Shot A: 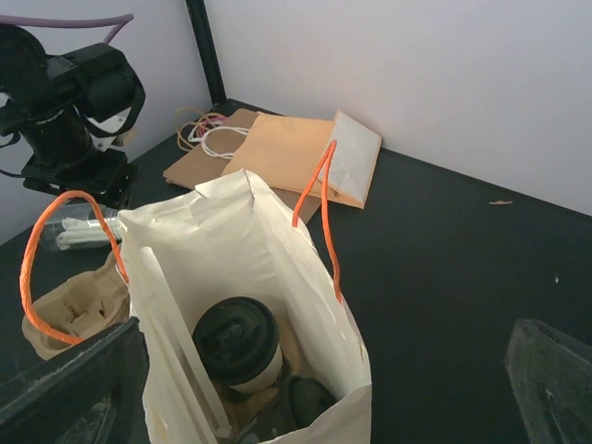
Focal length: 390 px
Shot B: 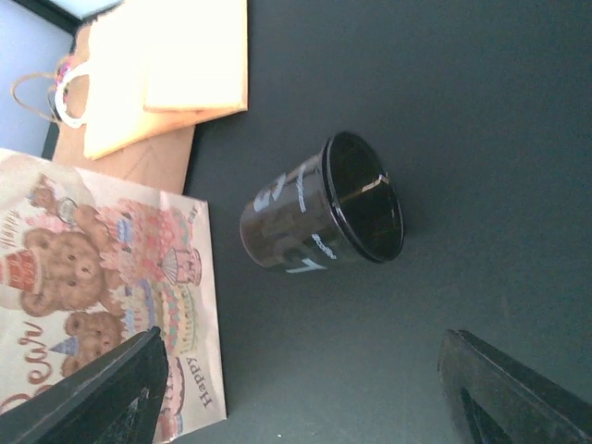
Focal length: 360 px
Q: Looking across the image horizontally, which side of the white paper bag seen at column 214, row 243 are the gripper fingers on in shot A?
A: Right
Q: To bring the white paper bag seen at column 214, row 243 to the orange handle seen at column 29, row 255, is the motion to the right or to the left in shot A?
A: Left
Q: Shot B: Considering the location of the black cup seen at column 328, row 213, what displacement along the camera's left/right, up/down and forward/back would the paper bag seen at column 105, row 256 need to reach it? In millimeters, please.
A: Right 161 mm / up 31 mm / back 59 mm
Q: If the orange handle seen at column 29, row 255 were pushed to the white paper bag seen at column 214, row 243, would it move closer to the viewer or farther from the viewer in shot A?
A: Farther
